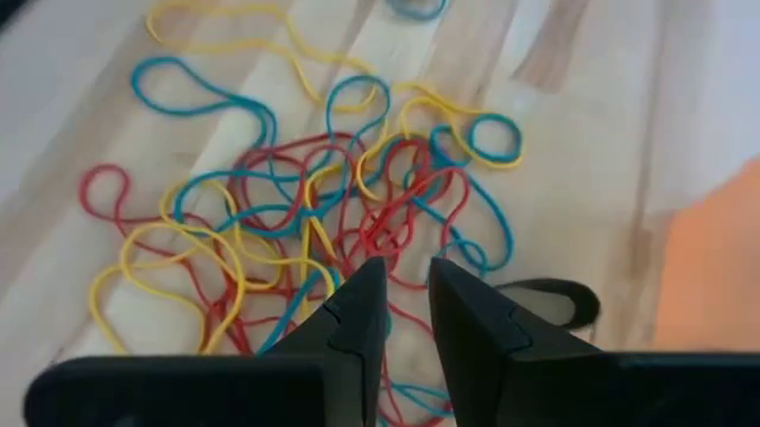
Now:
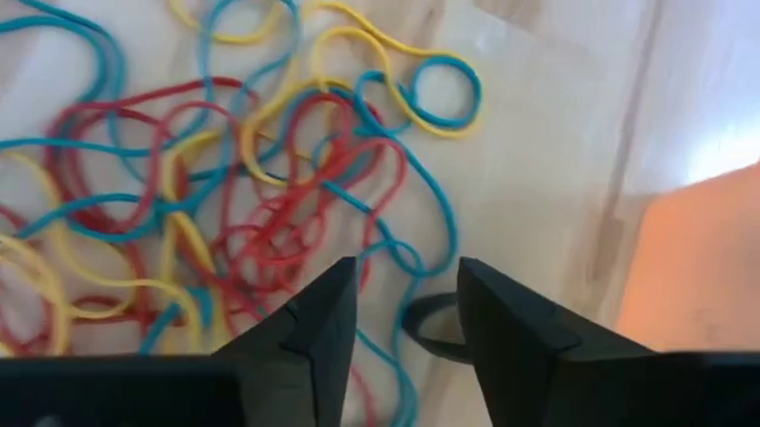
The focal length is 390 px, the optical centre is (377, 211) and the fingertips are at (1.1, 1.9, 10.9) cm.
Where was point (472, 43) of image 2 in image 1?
[512, 104]
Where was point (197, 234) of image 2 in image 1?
[325, 233]
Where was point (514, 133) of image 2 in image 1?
[551, 165]
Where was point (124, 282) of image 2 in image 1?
[283, 262]
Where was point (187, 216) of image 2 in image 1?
[318, 220]
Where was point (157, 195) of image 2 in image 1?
[299, 205]
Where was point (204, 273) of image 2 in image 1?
[330, 261]
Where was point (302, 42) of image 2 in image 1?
[392, 108]
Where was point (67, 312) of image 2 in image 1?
[242, 282]
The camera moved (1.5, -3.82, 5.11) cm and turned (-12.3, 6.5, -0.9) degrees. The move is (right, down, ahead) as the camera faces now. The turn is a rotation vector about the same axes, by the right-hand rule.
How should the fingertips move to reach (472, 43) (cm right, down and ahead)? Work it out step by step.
Match in image 1: (512, 104)
Lens distortion: small
Without the rotation = (512, 104) rotated by (12.3, -6.5, 0.9) degrees = (476, 14)
Disparity in y = 14 − 43 = -29 px
Pixels from centre = 14 − 211 = -197 px
Depth = (focal length × move down − pixels from centre × move ahead) ÷ disparity = (390 × (-3.82) − (-197) × 5.11) ÷ (-29) = (-1489.8 − (-1006.67)) ÷ (-29) = -483.13 ÷ (-29) = 16.7 cm
Right of the camera = (x − centre x) × depth ÷ focal length = (472 − 377) × 16.7 ÷ 390 = 4.1 cm
Down from the camera = (y − centre y) × depth ÷ focal length = (43 − 211) × 16.7 ÷ 390 = -7.2 cm
Offset = (right, down, depth) − fingertips = (4.1, -7.2, 16.7) − (1.1, 1.9, 10.9) = (3.0, -9.1, 5.8) cm
Between the fingers? no
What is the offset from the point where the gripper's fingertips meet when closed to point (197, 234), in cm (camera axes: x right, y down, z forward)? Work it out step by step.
Match in image 1: (325, 233)
Lens distortion: small
Without the rotation = (325, 233) rotated by (12.3, -6.5, 0.9) degrees = (278, 147)
Disparity in y = 147 − 234 = -87 px
Pixels from centre = 147 − 211 = -64 px
Depth = (focal length × move down − pixels from centre × move ahead) ÷ disparity = (390 × (-3.82) − (-64) × 5.11) ÷ (-87) = (-1489.8 − (-327.04)) ÷ (-87) = -1162.76 ÷ (-87) = 13.4 cm
Right of the camera = (x − centre x) × depth ÷ focal length = (197 − 377) × 13.4 ÷ 390 = -6.2 cm
Down from the camera = (y − centre y) × depth ÷ focal length = (234 − 211) × 13.4 ÷ 390 = 0.8 cm
Offset = (right, down, depth) − fingertips = (-6.2, 0.8, 13.4) − (1.1, 1.9, 10.9) = (-7.3, -1.1, 2.5) cm
Between the fingers? no
